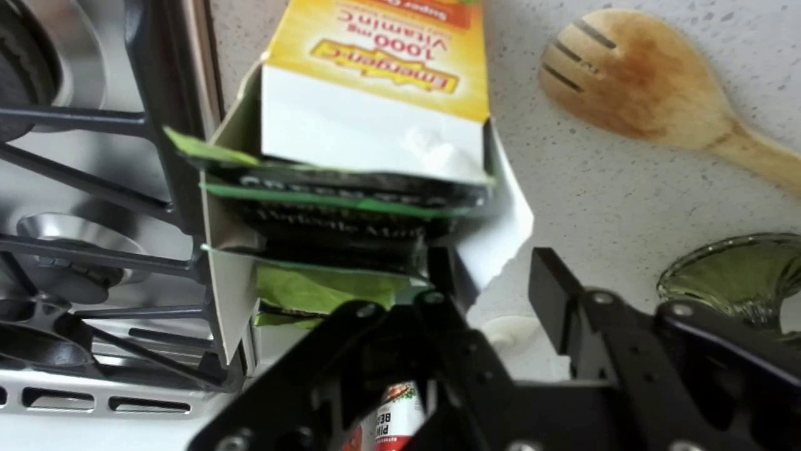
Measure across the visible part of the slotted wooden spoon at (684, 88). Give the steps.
Real size ~ 5.0 cm
Opposite edges: (665, 145), (697, 52)
Apparent size = sqrt((697 - 665)**2 + (145 - 52)**2) = 98 px
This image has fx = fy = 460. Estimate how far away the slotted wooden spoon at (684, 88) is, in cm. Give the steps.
Depth = focal length * real size / apparent size = 460 * 5.0 / 98 = 23.5 cm
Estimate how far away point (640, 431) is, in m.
0.073
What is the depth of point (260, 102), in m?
0.125
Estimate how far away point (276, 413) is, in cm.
8.5
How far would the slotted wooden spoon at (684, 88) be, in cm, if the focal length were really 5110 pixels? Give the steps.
Depth = focal length * real size / apparent size = 5110 * 5.0 / 98 = 260.7 cm
